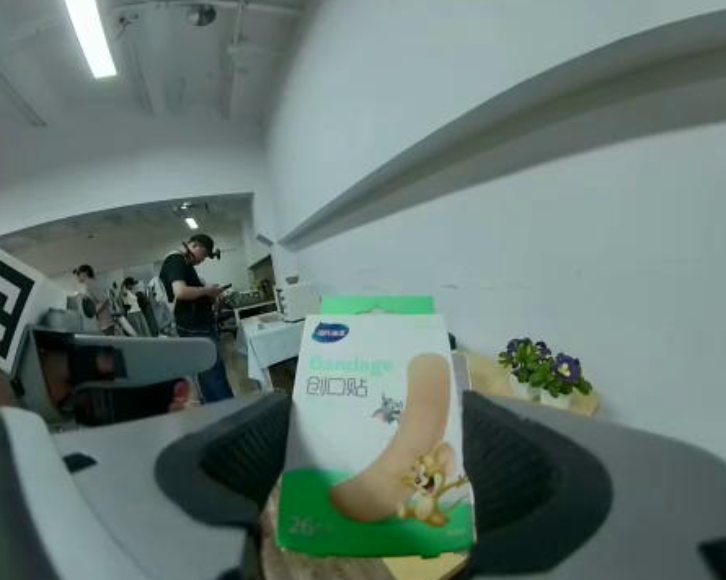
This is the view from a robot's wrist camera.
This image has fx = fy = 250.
How far from the camera would you say pixel (217, 119) is? Answer in a sentence. Seen from the camera, pixel (217, 119) lies at a depth of 2342 mm.
Say the depth of pixel (475, 346). Answer in a sentence. Pixel (475, 346) is at a depth of 849 mm.
Which one is farther, camera-wise: pixel (488, 452) or pixel (542, 98)? Answer in a sentence. Seen from the camera, of pixel (488, 452) and pixel (542, 98) the further one is pixel (542, 98).
How far apart are pixel (542, 98) and pixel (248, 155) in real space, point to point? Answer in a sentence. The estimated distance from pixel (248, 155) to pixel (542, 98) is 3022 mm.
Estimate the camera's range to pixel (485, 411). Answer in a sentence. Looking through the camera, pixel (485, 411) is about 73 mm away.
I'd like to know the distance between pixel (488, 452) and pixel (266, 395). Answer in a sentence. Pixel (266, 395) lies at a distance from pixel (488, 452) of about 81 mm.
Which of these is closer to the viewer: pixel (248, 155) or pixel (266, 395)? Answer in a sentence. Pixel (248, 155) and pixel (266, 395) differ in depth, and the closer of them is pixel (266, 395).
Roughly how far is pixel (475, 346) from pixel (485, 411) in the actual scene? Answer in a sentence. The vector from pixel (475, 346) to pixel (485, 411) has a length of 877 mm.
